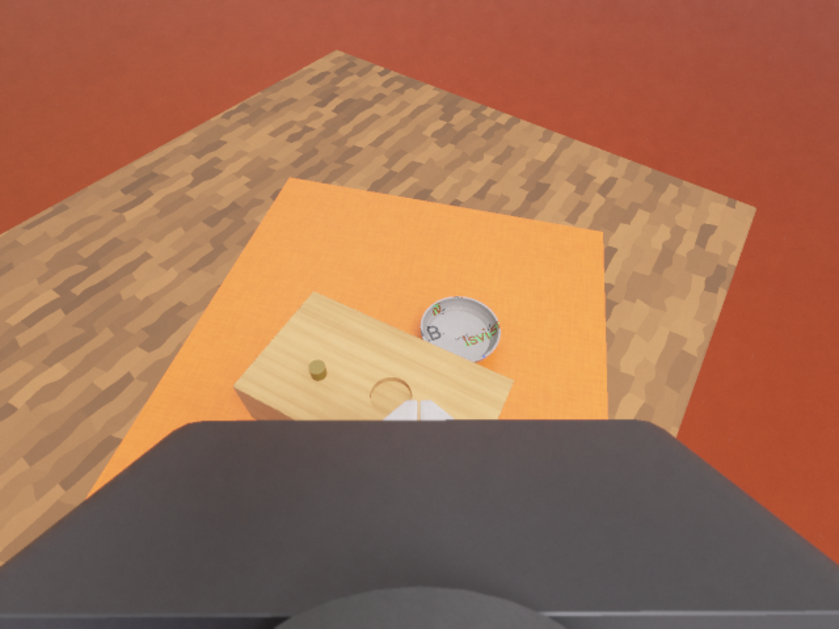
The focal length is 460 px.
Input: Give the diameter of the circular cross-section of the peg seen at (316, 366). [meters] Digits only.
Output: 0.01
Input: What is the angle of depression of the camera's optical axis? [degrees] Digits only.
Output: 54
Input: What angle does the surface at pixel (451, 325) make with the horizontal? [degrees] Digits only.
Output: 0
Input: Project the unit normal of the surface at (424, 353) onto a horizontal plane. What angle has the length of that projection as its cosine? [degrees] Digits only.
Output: 90
